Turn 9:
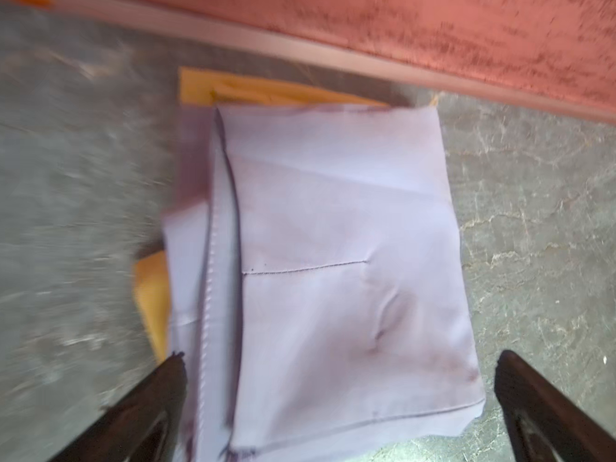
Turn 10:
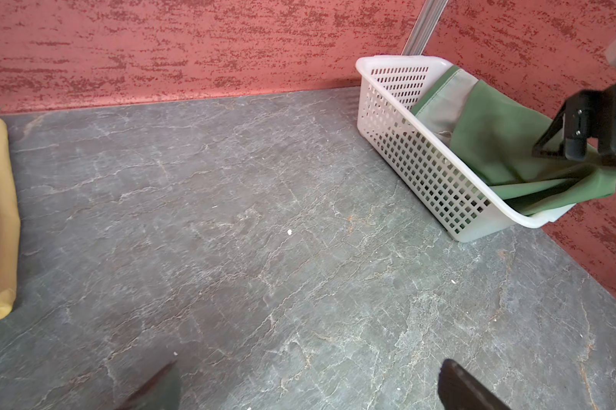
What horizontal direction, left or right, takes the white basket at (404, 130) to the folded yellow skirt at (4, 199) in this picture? left
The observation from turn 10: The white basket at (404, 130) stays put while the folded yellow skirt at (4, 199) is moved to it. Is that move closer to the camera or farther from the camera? farther
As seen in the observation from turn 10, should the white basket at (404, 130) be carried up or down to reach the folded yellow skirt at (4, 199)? down
